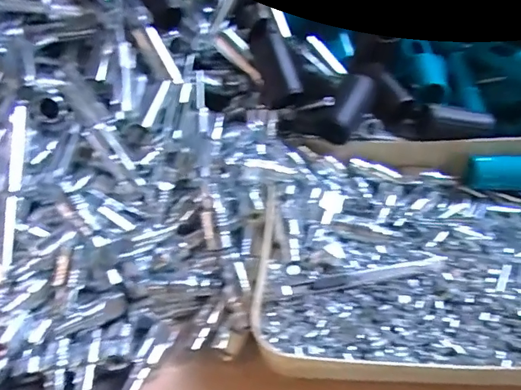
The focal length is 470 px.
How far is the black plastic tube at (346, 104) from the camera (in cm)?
42.1
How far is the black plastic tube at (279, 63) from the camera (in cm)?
43.9
